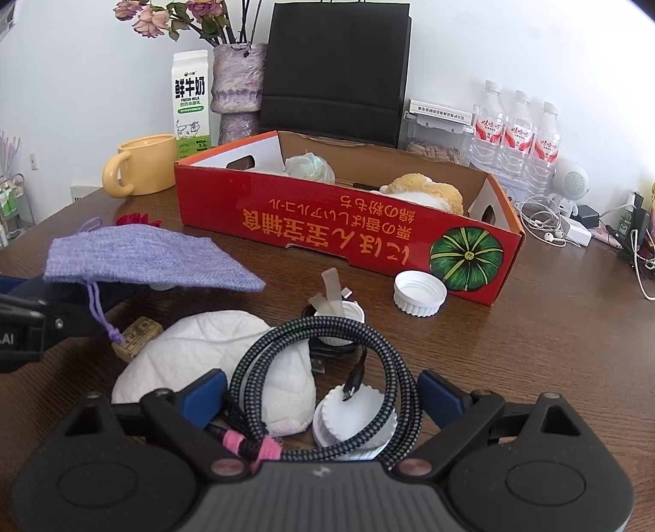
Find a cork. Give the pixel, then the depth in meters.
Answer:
(138, 336), 0.172 meters

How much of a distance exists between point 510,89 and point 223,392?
673 millimetres

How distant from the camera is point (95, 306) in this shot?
14.0cm

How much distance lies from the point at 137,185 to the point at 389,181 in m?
0.373

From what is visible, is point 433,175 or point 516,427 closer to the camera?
point 516,427

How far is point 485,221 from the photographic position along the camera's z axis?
0.338 meters

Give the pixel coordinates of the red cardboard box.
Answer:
(322,220)

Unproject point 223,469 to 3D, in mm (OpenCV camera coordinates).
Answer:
(-21, 39, 51)

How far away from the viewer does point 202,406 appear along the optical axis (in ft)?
0.335

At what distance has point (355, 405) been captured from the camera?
0.138 meters

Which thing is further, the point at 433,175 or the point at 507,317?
the point at 433,175

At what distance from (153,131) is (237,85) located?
0.404 meters

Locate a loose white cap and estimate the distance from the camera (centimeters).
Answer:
(419, 293), 23.4 centimeters

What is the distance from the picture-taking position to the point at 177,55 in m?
0.481

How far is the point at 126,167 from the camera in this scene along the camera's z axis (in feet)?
1.254

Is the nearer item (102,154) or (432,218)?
(432,218)

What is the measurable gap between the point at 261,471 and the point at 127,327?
0.193m

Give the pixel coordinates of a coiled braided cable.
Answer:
[254,362]

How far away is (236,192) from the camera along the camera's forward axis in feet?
0.916

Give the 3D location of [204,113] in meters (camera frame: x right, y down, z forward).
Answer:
(-0.237, -0.306, 0.543)

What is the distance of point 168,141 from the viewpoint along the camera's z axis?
0.402 m
